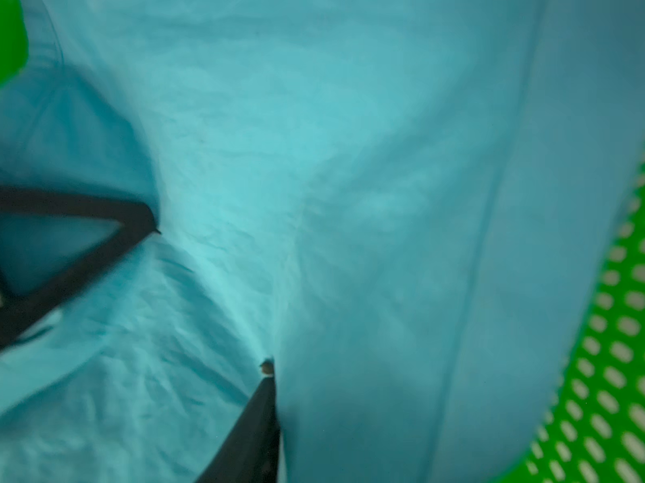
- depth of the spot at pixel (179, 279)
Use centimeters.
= 12.7
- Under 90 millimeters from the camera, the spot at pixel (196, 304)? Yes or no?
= no
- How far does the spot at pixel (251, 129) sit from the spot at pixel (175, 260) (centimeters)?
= 7.2
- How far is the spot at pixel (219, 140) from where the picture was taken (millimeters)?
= 99
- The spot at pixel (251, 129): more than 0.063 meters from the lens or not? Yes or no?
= yes
